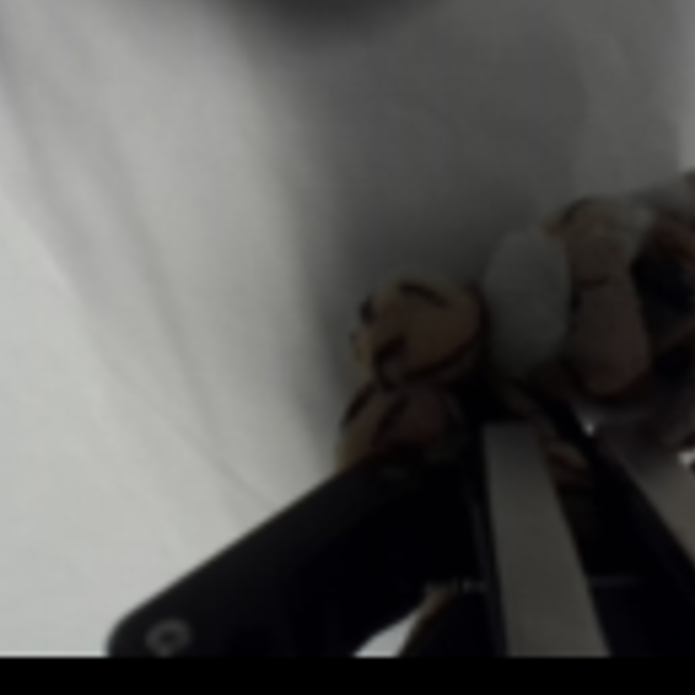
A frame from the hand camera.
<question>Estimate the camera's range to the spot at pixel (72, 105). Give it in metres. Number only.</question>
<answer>0.185</answer>
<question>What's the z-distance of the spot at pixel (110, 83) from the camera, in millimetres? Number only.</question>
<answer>182</answer>
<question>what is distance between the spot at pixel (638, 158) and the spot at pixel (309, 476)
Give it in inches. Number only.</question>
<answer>5.5</answer>
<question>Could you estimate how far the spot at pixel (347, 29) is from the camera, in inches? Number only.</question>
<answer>6.7</answer>
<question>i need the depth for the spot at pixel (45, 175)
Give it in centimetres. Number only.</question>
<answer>19.2</answer>
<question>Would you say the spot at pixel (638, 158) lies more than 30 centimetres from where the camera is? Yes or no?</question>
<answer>no</answer>
